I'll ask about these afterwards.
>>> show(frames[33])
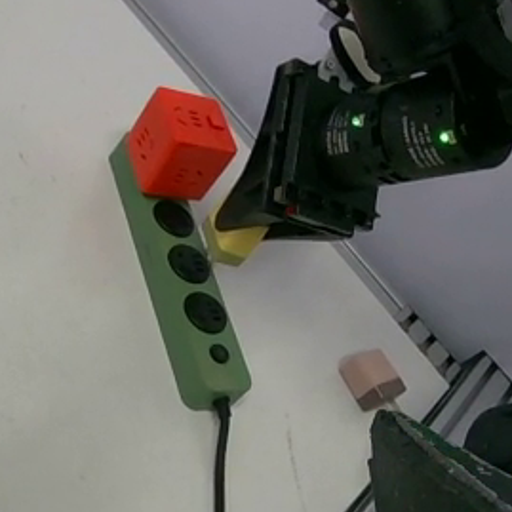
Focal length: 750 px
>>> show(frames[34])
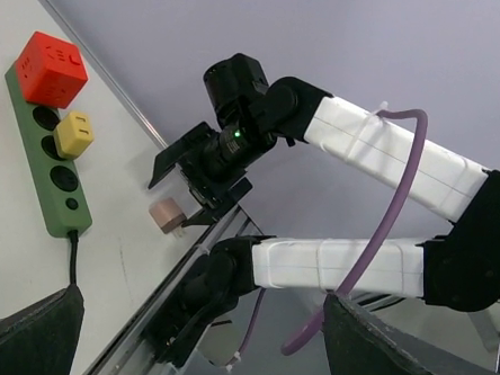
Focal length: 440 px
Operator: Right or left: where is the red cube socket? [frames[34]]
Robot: left
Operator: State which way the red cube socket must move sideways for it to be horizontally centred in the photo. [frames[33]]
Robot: right
